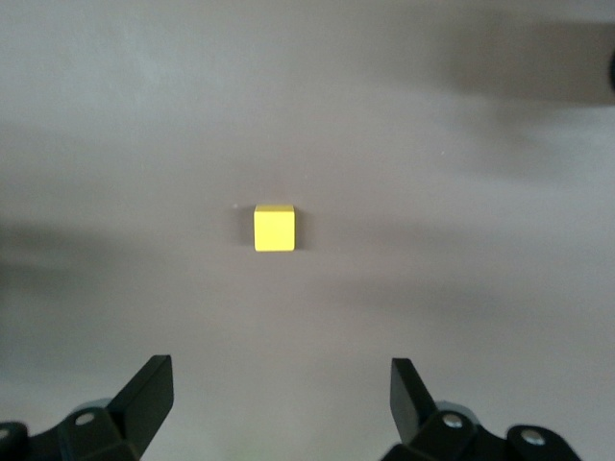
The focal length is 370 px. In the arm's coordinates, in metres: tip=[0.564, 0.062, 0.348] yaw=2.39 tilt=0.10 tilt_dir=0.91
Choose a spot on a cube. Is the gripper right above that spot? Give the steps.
Cube: at (274, 230)
Going straight down, the gripper lands at: (296, 219)
Gap right in the image ≈ -0.027 m
Gap up in the image ≈ -0.005 m
Image right, in the arm's axes = (cos(yaw), sin(yaw)) = (cos(2.39), sin(2.39)) = (-0.731, 0.683)
Image up, in the arm's axes = (-sin(yaw), cos(yaw)) = (-0.683, -0.731)
Move = gap right × image right + gap up × image up = -0.027 × (-0.731, 0.683) + (-0.005) × (-0.683, -0.731) = (0.023, -0.015) m
Goal = tip + move = (0.564, 0.062) + (0.023, -0.015) = (0.587, 0.047) m
Distance to move = √(0.023² + (-0.015)²) = 0.027 m
Lined up (within 0.02 m)? 0.027 ≥ 0.02, so no
